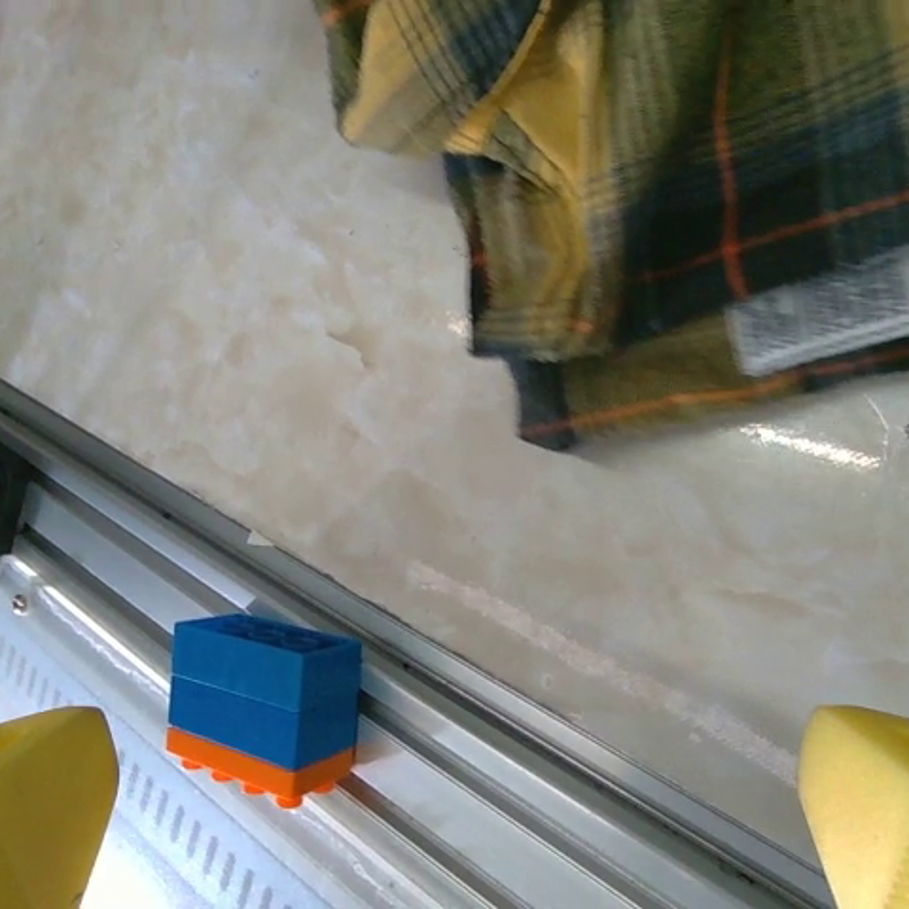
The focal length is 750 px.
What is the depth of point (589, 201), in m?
0.175
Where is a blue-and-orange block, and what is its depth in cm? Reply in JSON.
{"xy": [264, 707], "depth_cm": 24.8}
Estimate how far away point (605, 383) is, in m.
0.201
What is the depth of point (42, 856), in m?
0.079
